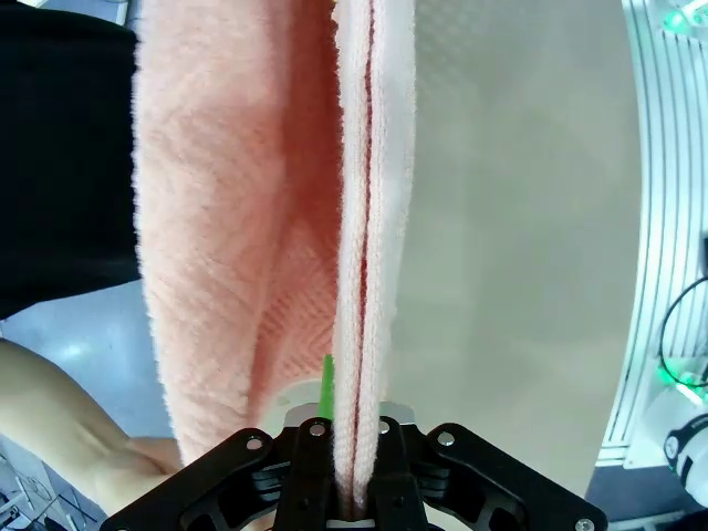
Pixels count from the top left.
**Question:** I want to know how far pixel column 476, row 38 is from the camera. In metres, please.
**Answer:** 0.436

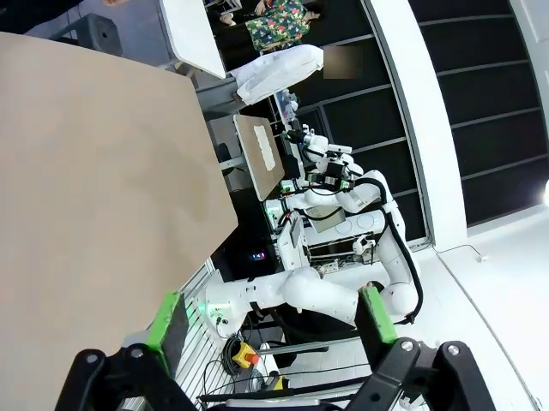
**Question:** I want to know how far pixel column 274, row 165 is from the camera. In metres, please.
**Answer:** 2.638

